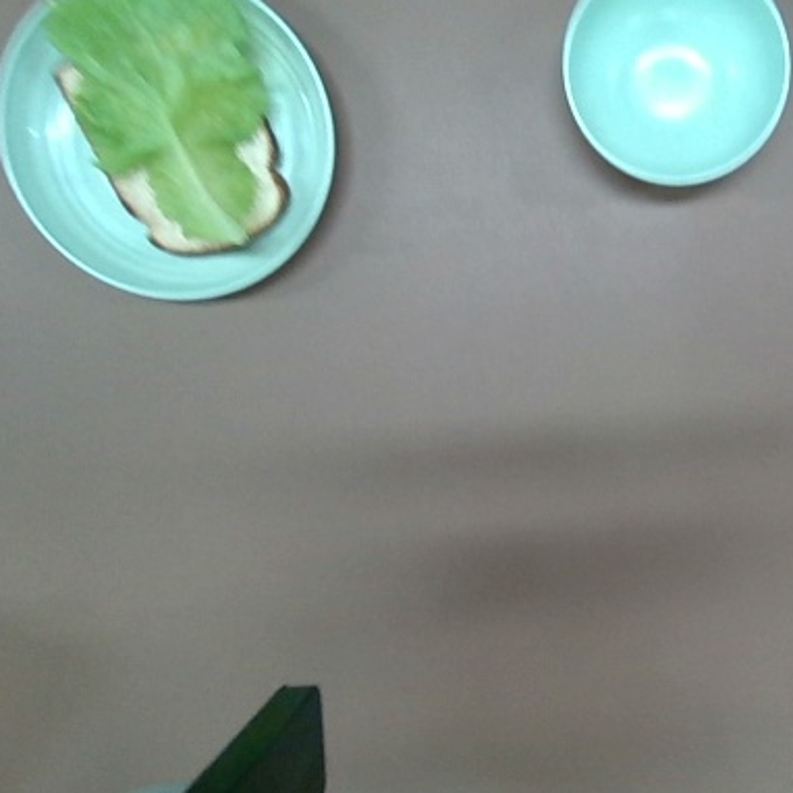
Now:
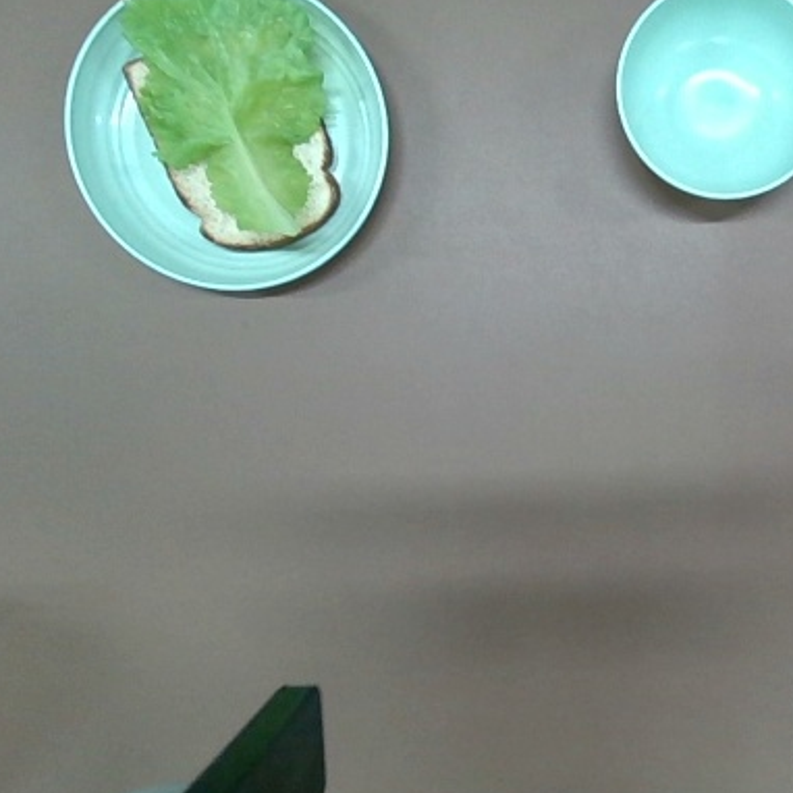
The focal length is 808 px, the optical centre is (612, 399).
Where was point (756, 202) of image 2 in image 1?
[715, 184]
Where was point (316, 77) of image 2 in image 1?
[254, 75]
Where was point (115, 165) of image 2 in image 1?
[55, 175]
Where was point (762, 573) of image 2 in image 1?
[738, 555]
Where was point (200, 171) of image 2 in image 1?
[142, 178]
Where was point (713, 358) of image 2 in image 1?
[679, 342]
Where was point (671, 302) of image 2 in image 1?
[634, 288]
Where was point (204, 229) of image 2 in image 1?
[152, 237]
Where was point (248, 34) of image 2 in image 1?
[180, 33]
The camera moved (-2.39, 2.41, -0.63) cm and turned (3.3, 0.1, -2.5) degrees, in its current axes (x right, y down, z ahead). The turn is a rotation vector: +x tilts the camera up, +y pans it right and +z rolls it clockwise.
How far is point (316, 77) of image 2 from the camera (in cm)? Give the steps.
Same point in image 1: (254, 75)
Lens distortion: small
Corrected for the turn = (254, 75) rotated by (-3.3, -0.1, 2.5) degrees = (273, 113)
Shift in x = 273 − 316 = -43 px
Pixels from centre = 273 − 612 = -339 px
Depth = (focal length × move right − pixels from centre × move ahead) / shift = (808 × (-2.39) − (-339) × (-0.63)) / (-43) = (-1931.12 − 213.57) / (-43) = -2144.69 / (-43) = 49.9 cm
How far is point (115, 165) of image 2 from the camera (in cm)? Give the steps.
Same point in image 1: (55, 175)
Lens distortion: small
Corrected for the turn = (55, 175) rotated by (-3.3, -0.1, 2.5) degrees = (70, 201)
Shift in x = 70 − 115 = -45 px
Pixels from centre = 70 − 612 = -542 px
Depth = (focal length × move right − pixels from centre × move ahead) / shift = (808 × (-2.39) − (-542) × (-0.63)) / (-45) = (-1931.12 − 341.46) / (-45) = -2272.58 / (-45) = 50.5 cm
